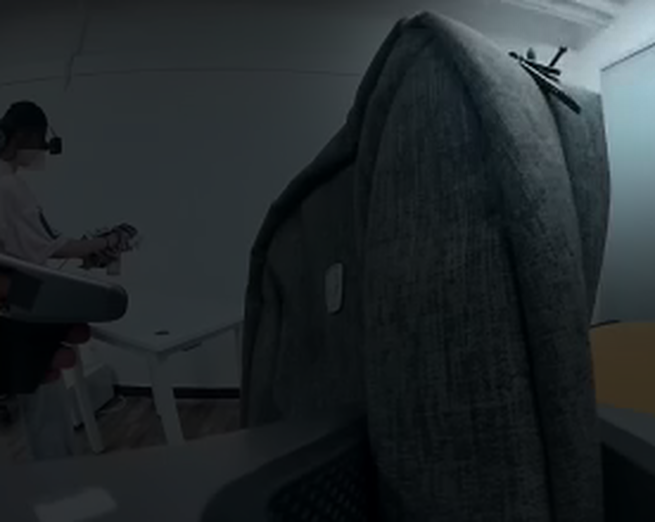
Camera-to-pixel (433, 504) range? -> About 8 centimeters.
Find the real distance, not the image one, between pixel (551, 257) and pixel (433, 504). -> About 7 centimeters.
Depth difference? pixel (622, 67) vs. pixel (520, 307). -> About 146 centimeters.
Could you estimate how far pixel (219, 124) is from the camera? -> About 224 centimeters.
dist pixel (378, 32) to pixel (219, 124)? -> About 115 centimeters.
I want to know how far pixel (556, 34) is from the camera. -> About 199 centimeters.
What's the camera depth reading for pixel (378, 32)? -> About 210 centimeters.
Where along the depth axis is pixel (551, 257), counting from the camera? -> About 7 centimeters.
